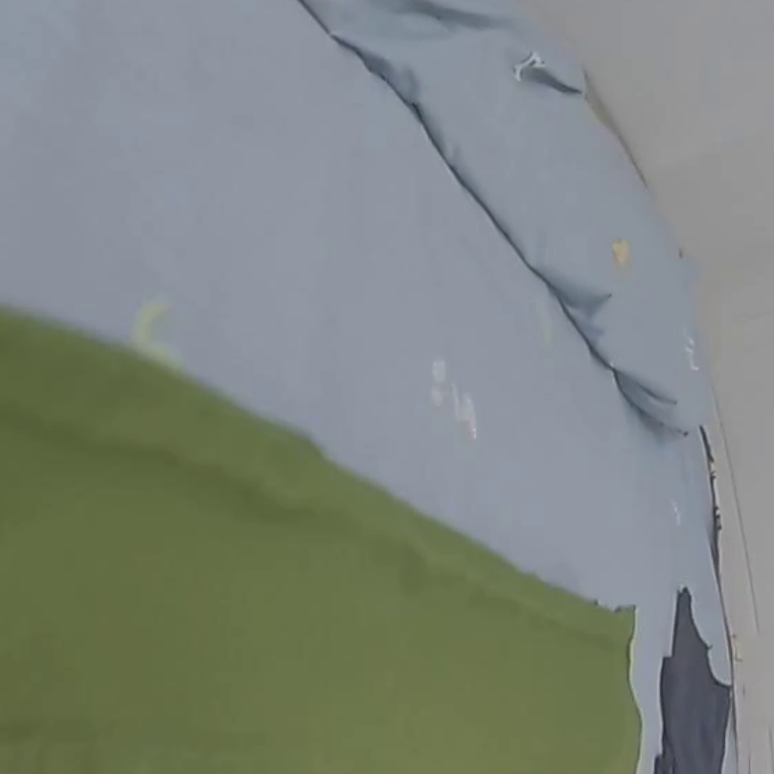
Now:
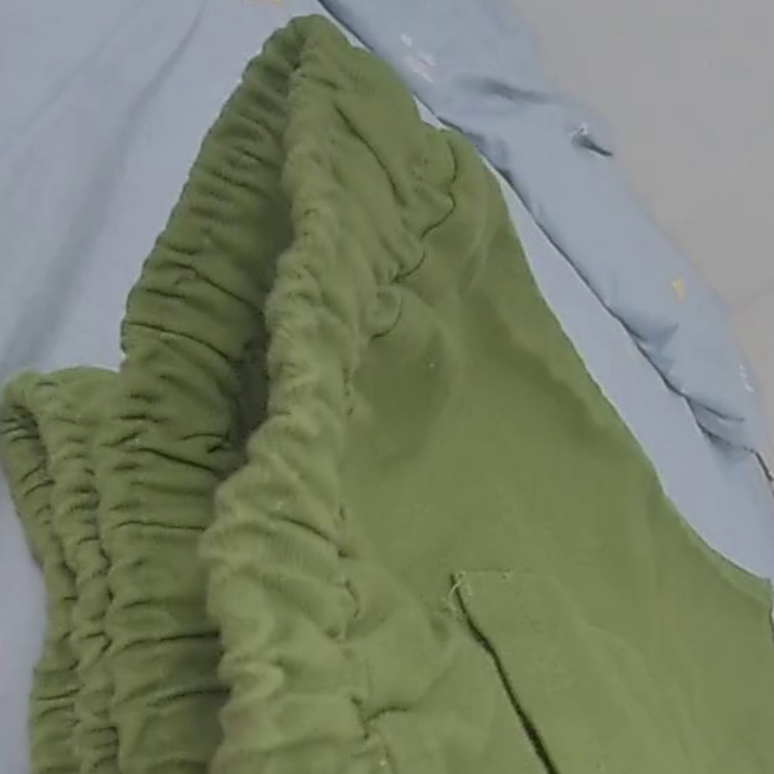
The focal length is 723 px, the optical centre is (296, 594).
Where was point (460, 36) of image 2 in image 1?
out of view
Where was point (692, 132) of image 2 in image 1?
[702, 74]
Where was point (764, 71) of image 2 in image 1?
out of view
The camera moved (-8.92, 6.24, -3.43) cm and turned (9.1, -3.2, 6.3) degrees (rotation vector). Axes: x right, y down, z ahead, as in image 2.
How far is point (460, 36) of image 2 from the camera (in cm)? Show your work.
Same point in image 1: out of view, so can't triangulate
Depth by eye ~ 45.3 cm
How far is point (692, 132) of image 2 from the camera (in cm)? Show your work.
Same point in image 1: (702, 74)
Lens distortion: too large to triangulate
Depth by eye ~ 133.4 cm
